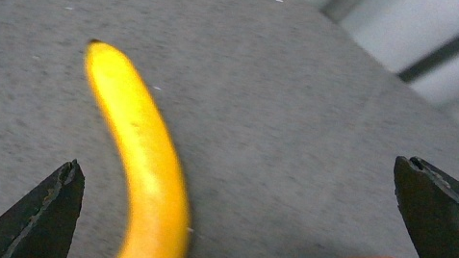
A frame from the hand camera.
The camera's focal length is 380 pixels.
Prompt: Measure the sideways offset of the table banana at <140, 168> from the jaws.
Response: left: 4.1 centimetres

Prompt: How far must the end effector move forward until its tips are level with the table banana at <140, 168>?
Response: 9.9 centimetres

